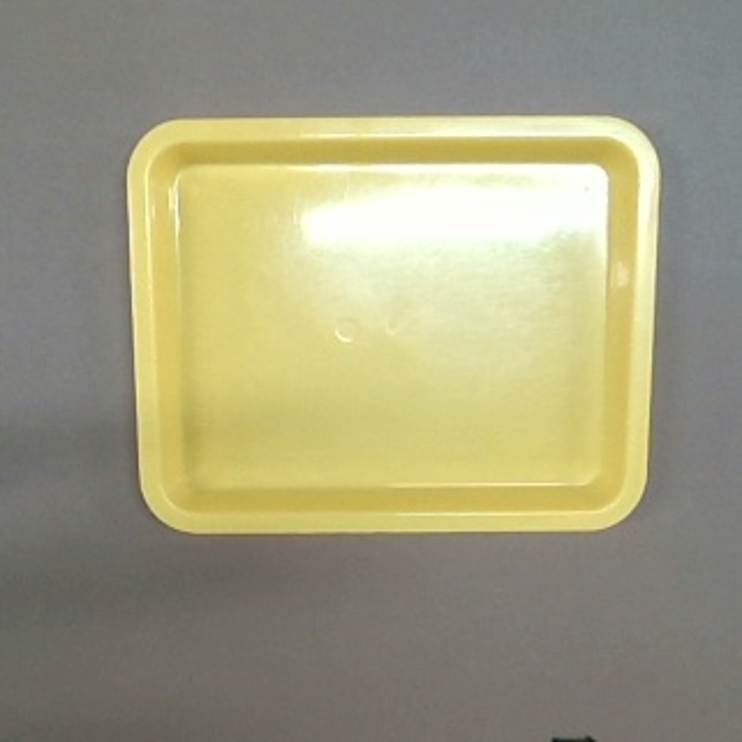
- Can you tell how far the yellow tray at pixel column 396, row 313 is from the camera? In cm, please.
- 59.6cm
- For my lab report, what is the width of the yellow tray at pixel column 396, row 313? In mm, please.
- 332mm
